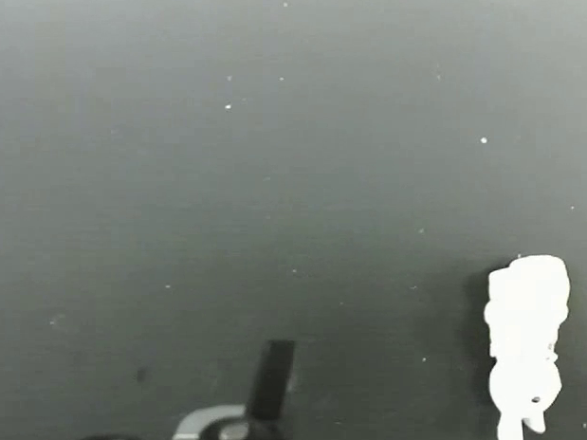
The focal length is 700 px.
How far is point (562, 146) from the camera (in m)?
0.327
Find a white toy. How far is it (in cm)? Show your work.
Pixel: (528, 285)
Opposite edges: (490, 352), (556, 357)
Size in the image = sqrt((556 - 490)^2 + (357 - 352)^2) = 66 px
Physical size ≈ 3.2 cm
Depth = focal length * physical size / size in the image = 700 * 3.2 / 66 = 33.9 cm
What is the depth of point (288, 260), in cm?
34.8
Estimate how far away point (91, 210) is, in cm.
34.2
